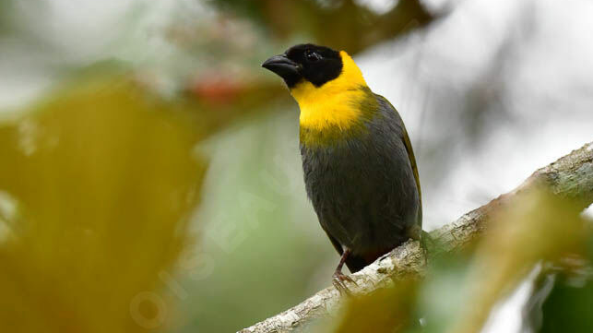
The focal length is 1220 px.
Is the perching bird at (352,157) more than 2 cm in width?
yes

